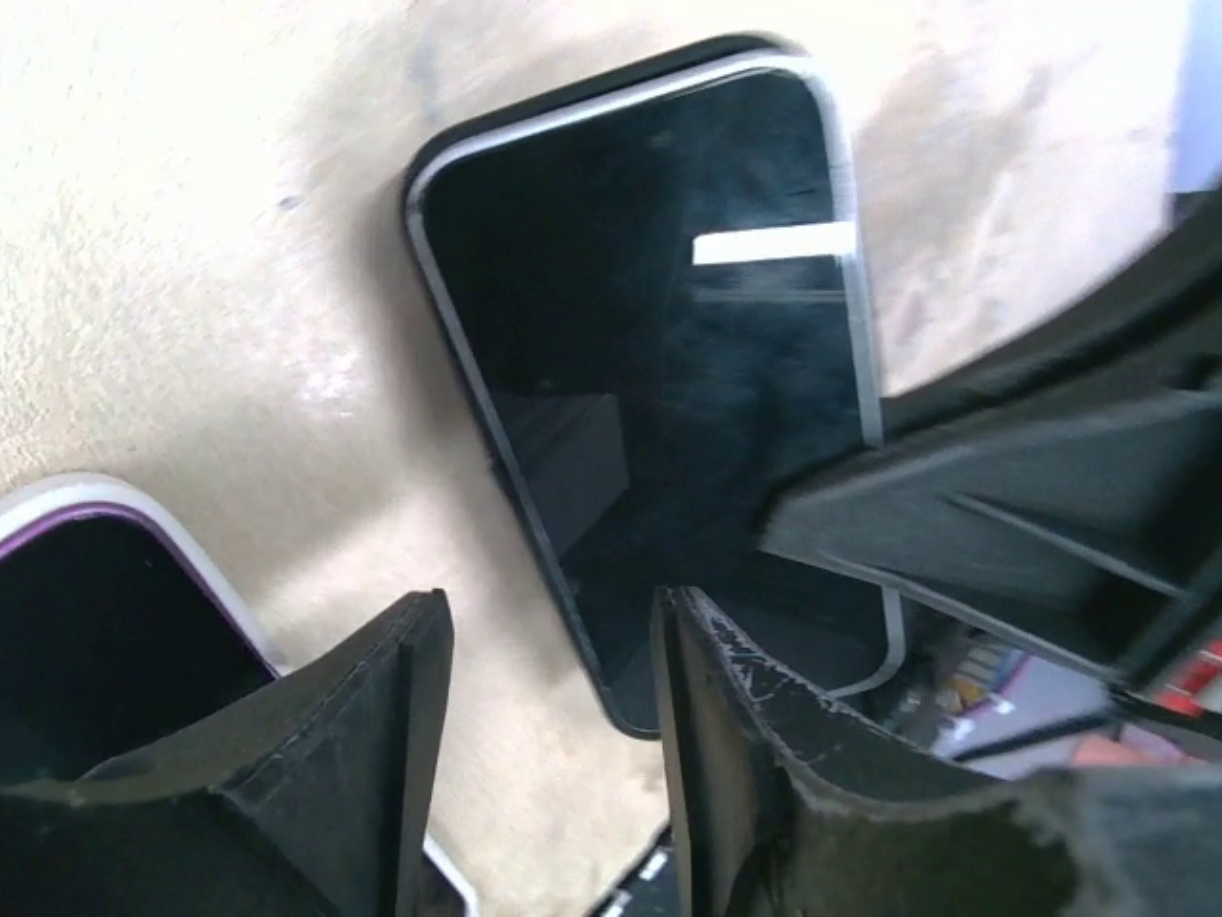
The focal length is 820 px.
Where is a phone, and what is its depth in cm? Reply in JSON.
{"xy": [634, 239], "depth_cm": 14.4}
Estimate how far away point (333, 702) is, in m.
0.090
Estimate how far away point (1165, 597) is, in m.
0.159
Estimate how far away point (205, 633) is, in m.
0.138
